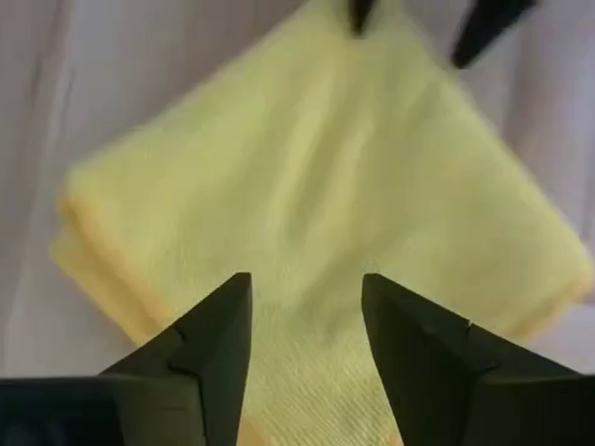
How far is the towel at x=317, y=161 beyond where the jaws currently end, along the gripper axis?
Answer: 56 mm
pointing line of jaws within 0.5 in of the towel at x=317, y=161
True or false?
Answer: false
